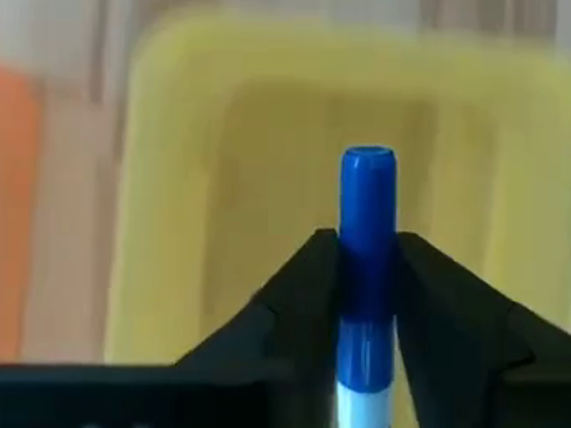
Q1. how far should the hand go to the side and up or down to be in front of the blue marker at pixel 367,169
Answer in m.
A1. 0.003 to the left, 0.023 up

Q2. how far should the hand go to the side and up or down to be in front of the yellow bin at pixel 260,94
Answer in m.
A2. 0.035 to the left, 0.011 up

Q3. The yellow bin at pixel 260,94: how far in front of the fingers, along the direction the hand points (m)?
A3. 0.109

